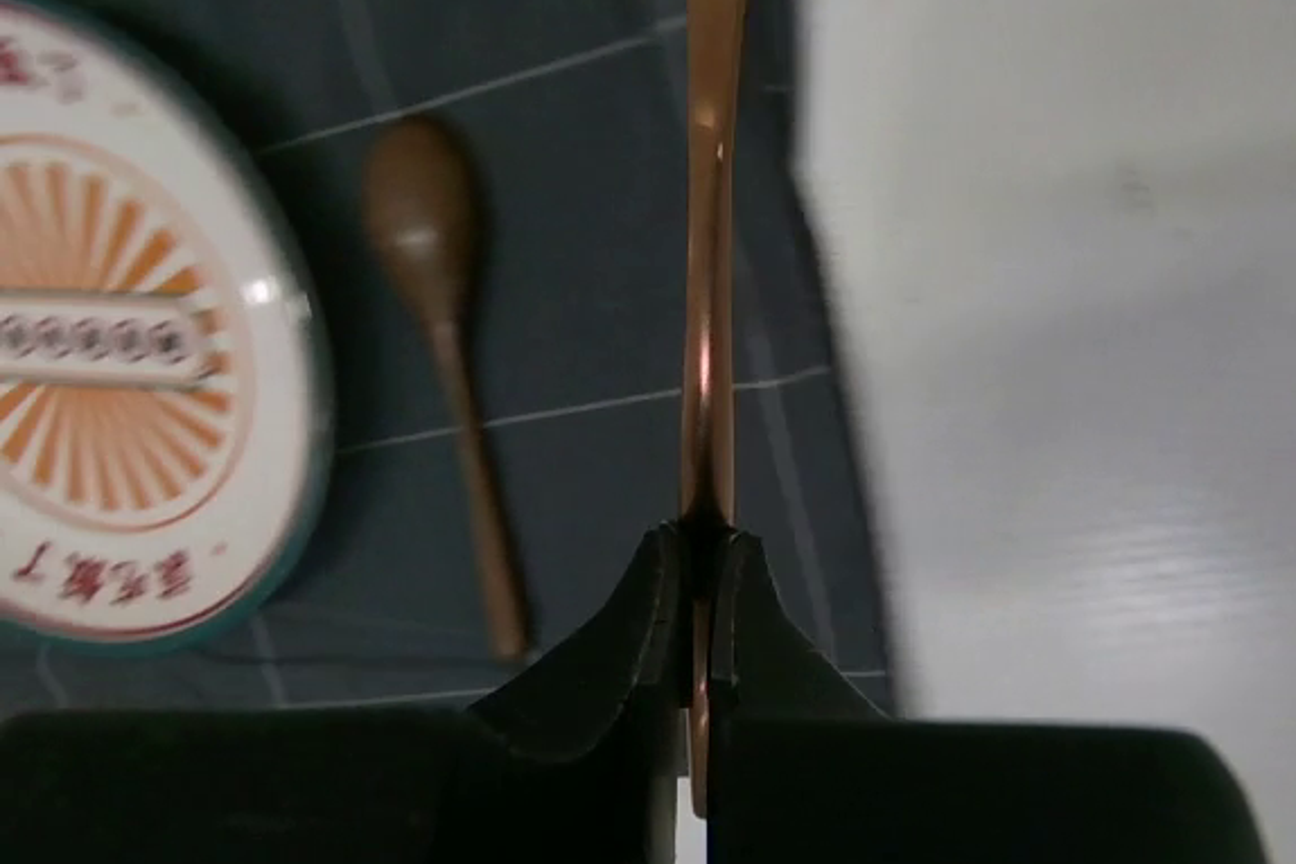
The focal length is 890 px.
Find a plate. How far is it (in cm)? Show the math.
Location: (163, 344)
Opposite edges: (165, 73), (165, 644)
Size in the image = 644 - 73 = 571 px
Physical size ≈ 17.4 cm
Distance = focal length × physical size / size in the image = 890 × 17.4 / 571 = 27.1 cm
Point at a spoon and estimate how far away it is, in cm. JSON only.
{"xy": [418, 174], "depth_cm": 23.2}
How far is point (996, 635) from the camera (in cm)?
25.0
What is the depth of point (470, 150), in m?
0.234
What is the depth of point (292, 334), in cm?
24.9
